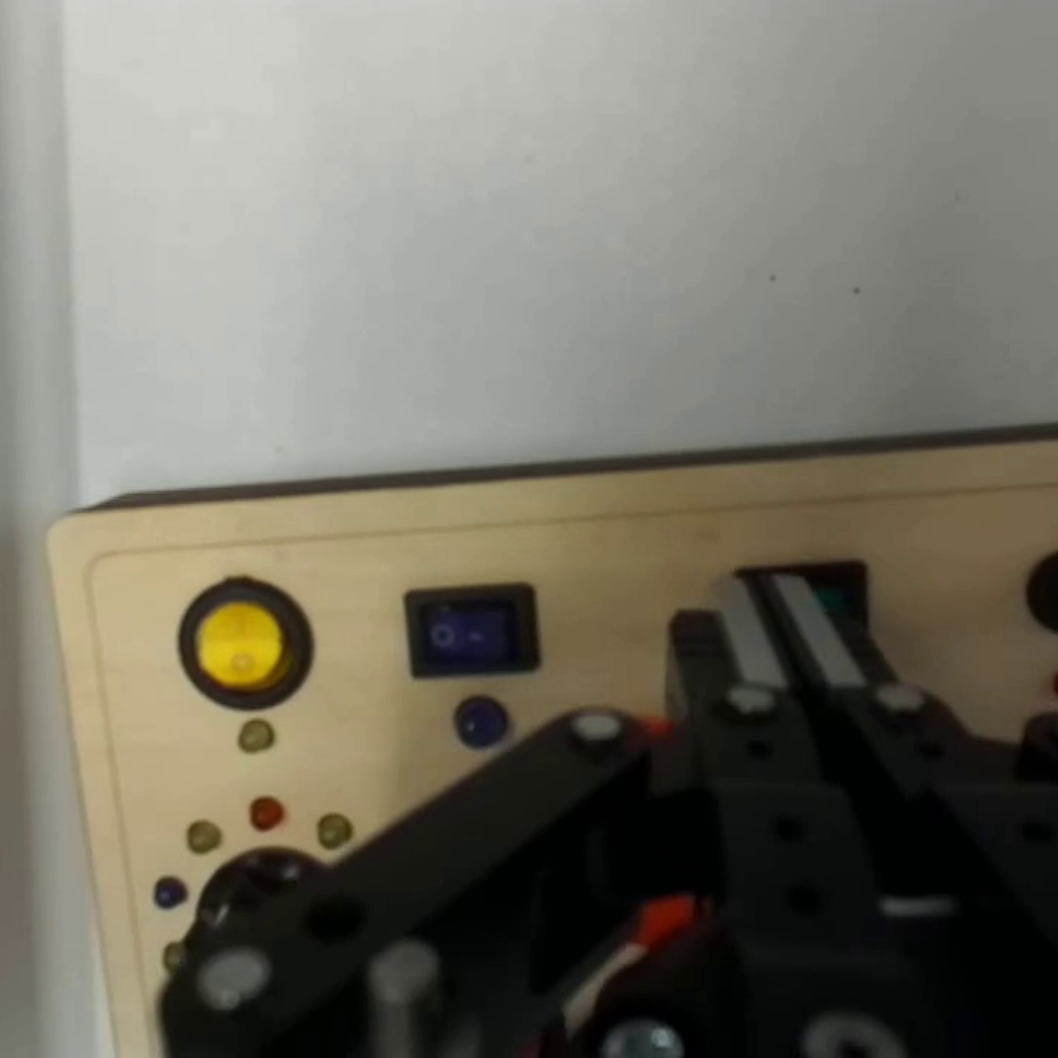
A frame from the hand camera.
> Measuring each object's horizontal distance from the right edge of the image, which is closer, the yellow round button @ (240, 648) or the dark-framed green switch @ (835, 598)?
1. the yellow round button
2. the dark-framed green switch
2. the dark-framed green switch
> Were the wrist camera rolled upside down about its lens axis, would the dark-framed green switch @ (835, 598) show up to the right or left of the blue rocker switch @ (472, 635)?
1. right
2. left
2. left
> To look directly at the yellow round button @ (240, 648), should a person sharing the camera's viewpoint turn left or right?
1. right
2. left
2. left
